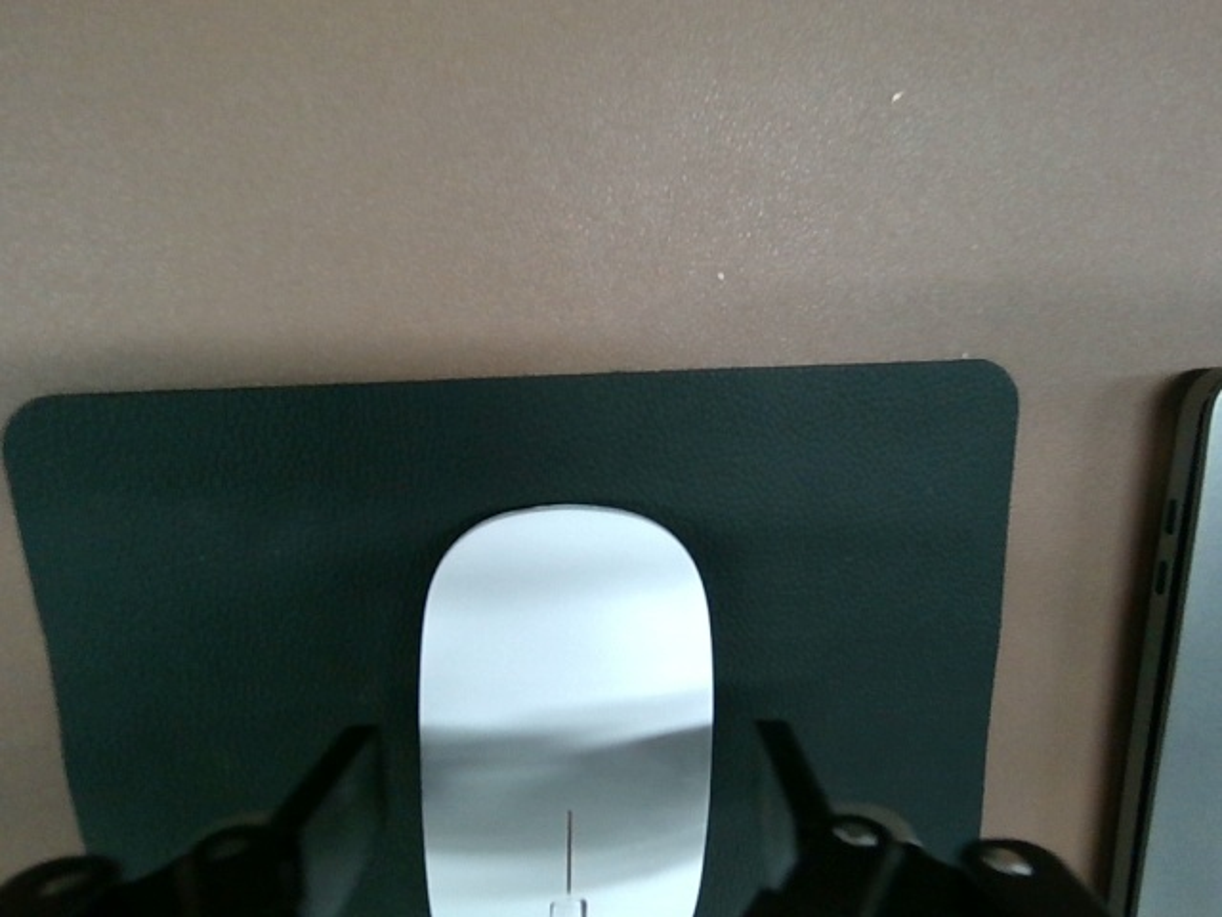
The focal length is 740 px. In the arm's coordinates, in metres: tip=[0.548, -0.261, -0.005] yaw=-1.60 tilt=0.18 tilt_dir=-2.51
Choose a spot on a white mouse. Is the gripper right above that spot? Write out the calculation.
White mouse: pixel (569, 688)
Where the gripper would land: (570, 746)
Gap right in the picture ≈ 0.000 m
Gap up in the picture ≈ 0.021 m
Picture right, in the arm's axes = (cos(yaw), sin(yaw)) = (cos(-1.60), sin(-1.60)) = (-0.029, -1.000)
Picture up, in the arm's axes = (-sin(yaw), cos(yaw)) = (1.000, -0.029)
Move = gap right · picture right + gap up · picture up = 0.000 · (-0.029, -1.000) + 0.021 · (1.000, -0.029) = (0.021, -0.001) m
New position = tip + move = (0.548, -0.261) + (0.021, -0.001) = (0.569, -0.262) m
Distance to move = √(0.021² + (-0.001)²) = 0.021 m
Lined up (within 0.02 m)? 0.021 ≥ 0.02, so no
